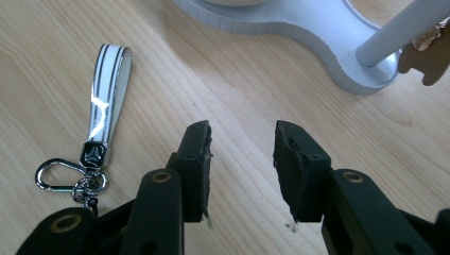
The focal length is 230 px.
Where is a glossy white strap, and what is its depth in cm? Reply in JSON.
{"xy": [108, 90], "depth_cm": 15.7}
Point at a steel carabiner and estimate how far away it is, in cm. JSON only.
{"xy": [55, 172], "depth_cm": 15.9}
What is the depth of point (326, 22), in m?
0.19
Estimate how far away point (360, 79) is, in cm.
18.1
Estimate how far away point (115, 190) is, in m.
0.16
